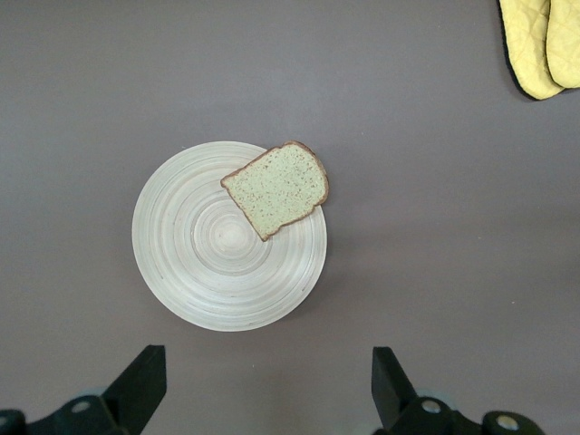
Should the TCP slide left or right to align with the plate at x=203, y=263?
=> left
Is the bread at x=276, y=188 at a distance of less than 18cm from the tips of the gripper fingers?
=> No
How much reach is still needed along the approach axis to get level with the plate at x=203, y=263 (cm)? Just the number.
=> 40.7
